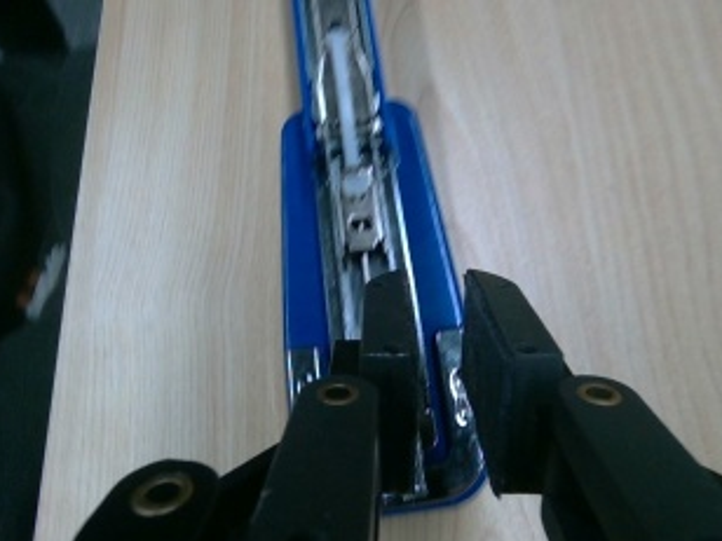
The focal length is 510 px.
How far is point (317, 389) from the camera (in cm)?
7.2
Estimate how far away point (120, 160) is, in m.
0.185
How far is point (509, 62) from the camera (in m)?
0.196
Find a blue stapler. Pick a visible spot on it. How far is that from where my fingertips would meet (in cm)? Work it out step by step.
Where the fingertips would meet: at (433, 310), depth: about 11.2 cm
Blue stapler: at (364, 235), depth: about 14.2 cm
Forward = object depth - fingertip depth = 14.2 - 11.2 = 3.0 cm
Right of the fingertips: about -1.7 cm
Down from the fingertips: about -1.9 cm
Distance = sqrt(forward^2 + right^2 + down^2) = sqrt(3.0^2 + (-1.7)^2 + (-1.9)^2) = 3.9 cm
